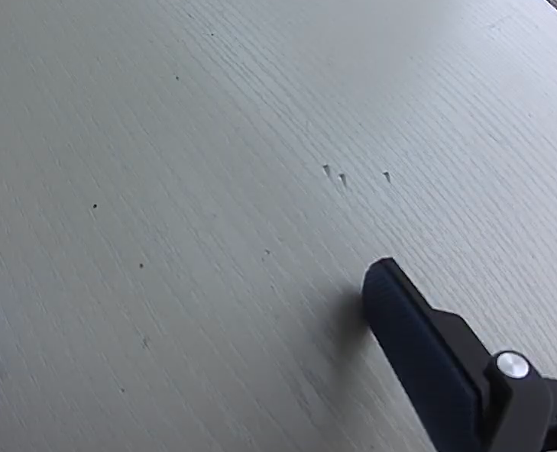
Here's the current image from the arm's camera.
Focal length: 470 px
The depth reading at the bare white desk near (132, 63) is 0.147 m.
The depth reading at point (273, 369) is 0.116 m.
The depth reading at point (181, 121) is 0.141 m.
